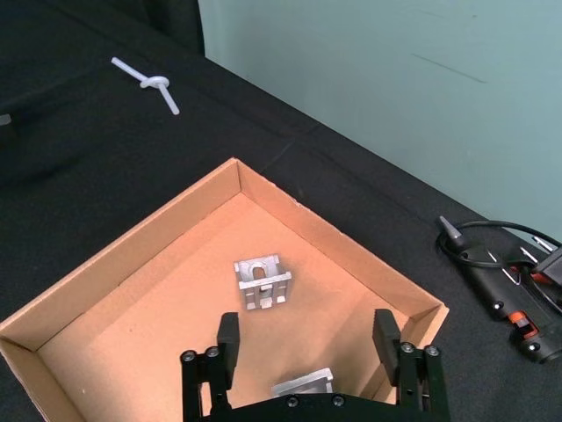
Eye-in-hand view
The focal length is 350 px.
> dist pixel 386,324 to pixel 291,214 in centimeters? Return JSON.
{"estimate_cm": 15.0}
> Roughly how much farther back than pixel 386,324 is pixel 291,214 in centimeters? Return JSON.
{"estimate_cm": 13.8}
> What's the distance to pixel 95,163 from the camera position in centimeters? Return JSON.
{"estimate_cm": 34.1}
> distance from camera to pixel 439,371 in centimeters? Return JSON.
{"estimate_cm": 12.8}
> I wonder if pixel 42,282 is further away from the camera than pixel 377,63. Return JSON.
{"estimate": false}
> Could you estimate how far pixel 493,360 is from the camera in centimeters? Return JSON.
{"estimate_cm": 24.7}
